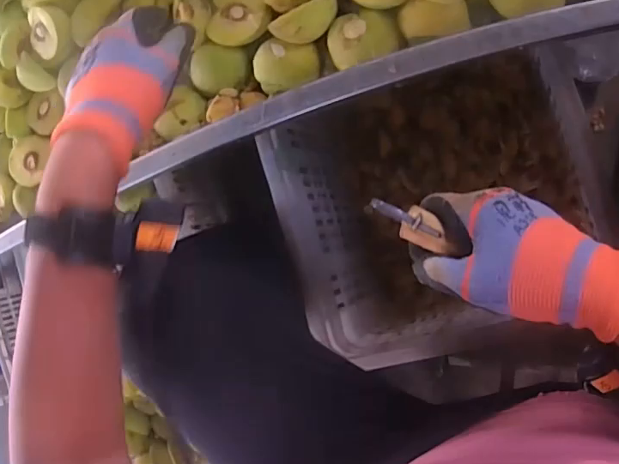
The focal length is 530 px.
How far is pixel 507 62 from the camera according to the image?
0.699 m

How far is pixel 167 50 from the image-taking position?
1.140ft

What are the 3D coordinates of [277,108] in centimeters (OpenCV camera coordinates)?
(-2.5, -9.9, 41.4)

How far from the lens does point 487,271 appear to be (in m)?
0.298

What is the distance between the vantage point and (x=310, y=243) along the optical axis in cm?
63.9

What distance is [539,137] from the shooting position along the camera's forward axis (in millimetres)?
707

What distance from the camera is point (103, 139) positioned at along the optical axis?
0.311 m

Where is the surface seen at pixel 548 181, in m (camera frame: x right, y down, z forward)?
(0.345, -0.083, 0.714)

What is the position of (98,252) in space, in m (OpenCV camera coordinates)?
(-0.133, 0.010, 0.315)

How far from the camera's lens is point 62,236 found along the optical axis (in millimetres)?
298

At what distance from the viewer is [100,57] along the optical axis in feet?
1.092

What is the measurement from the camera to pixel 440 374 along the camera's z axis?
829mm
